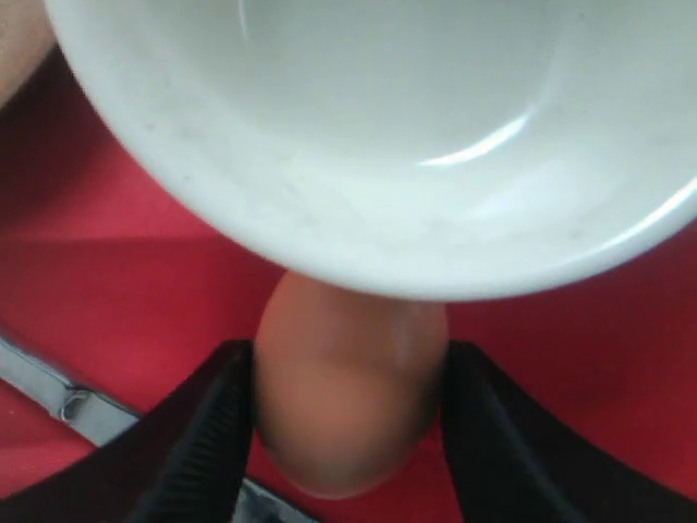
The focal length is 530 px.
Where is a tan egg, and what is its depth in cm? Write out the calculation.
Pixel: (350, 362)
Edge pixels: (255, 374), (435, 412)
Apparent size = sqrt((435 - 255)^2 + (412 - 374)^2) = 184 px
Actual size ≈ 3.8 cm
Depth = focal length * actual size / apparent size = 530 * 3.8 / 184 = 10.9 cm
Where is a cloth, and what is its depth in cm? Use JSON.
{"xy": [122, 289], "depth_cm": 13.6}
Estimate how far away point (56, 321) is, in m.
0.136
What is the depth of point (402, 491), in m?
0.142
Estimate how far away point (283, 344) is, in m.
0.109
